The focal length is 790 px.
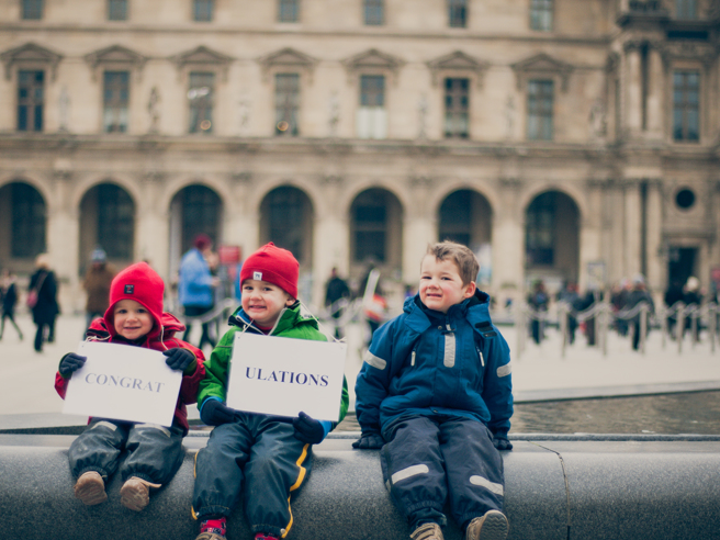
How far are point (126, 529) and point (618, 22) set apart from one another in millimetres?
38708

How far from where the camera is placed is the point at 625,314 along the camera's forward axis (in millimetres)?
21009

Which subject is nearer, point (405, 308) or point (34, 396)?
point (405, 308)

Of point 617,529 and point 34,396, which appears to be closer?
point 617,529

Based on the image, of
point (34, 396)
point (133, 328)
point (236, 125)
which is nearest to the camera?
point (133, 328)

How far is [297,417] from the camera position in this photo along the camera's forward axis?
3602 millimetres

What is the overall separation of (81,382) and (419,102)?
35.3 meters

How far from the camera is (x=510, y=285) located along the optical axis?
123 ft

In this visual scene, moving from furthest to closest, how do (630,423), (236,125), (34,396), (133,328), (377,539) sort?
(236,125), (34,396), (630,423), (133,328), (377,539)

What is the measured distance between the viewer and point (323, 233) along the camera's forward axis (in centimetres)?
3711

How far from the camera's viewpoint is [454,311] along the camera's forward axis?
4032 mm

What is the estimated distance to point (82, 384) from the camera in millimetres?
3877

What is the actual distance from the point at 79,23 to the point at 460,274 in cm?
3850

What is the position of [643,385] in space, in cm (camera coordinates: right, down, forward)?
(309, 127, 866)

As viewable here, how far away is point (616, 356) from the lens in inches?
695

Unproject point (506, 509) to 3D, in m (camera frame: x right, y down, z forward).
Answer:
(0.65, 1.07, 3.48)

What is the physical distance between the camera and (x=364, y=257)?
135 ft

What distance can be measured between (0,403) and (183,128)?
1193 inches

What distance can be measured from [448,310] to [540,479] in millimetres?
949

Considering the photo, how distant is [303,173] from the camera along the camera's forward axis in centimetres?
3715

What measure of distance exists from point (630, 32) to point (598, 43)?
2.59 meters

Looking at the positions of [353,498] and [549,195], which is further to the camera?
[549,195]

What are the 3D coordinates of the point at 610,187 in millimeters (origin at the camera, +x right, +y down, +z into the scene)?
(11879, -3904, 38067)
